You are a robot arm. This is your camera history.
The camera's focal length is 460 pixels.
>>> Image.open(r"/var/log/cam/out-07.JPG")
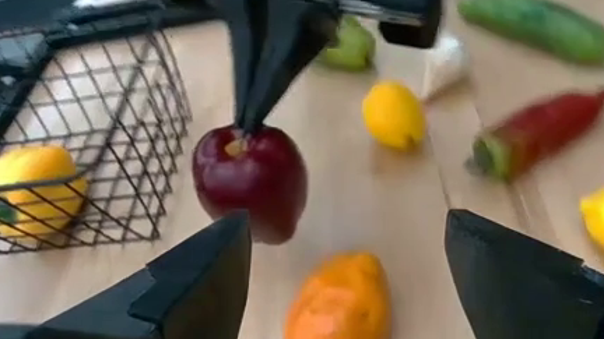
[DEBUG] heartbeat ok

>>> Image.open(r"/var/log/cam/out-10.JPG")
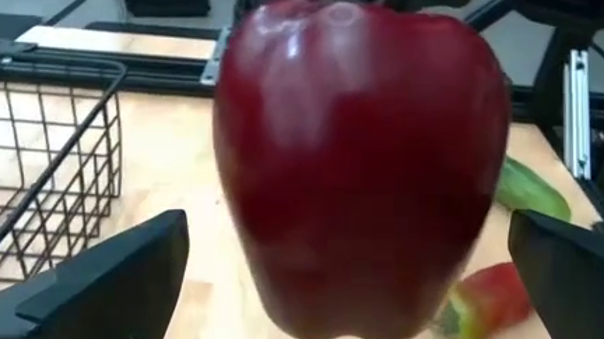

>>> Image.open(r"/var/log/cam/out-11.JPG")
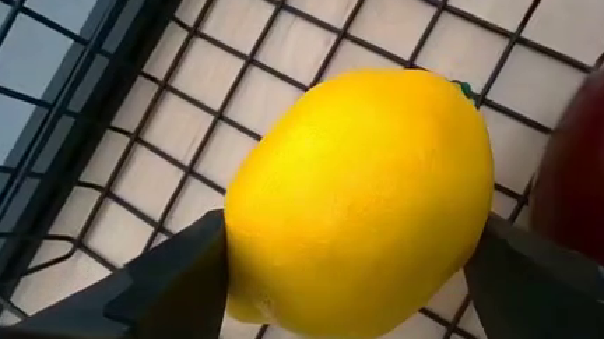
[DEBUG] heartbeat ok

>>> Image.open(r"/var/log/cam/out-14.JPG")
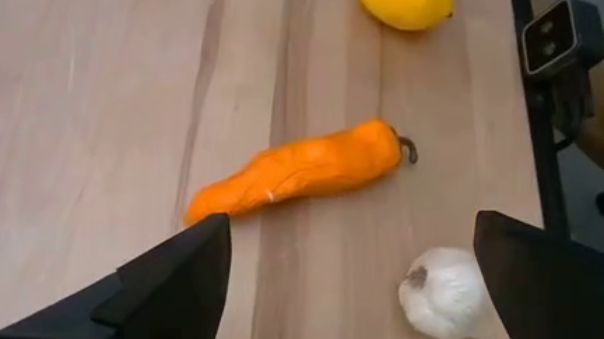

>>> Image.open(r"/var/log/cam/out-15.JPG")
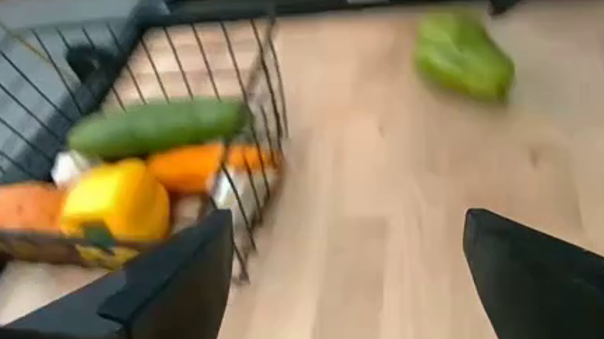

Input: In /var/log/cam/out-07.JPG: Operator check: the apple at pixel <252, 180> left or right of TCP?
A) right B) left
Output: B)
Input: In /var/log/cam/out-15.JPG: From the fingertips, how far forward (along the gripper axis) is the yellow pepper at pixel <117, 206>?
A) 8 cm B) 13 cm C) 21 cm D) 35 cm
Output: C)
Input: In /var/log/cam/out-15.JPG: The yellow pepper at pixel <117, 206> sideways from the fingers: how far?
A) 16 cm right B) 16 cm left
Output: B)
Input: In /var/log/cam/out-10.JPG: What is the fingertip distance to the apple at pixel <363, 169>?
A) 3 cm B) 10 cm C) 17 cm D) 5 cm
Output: A)
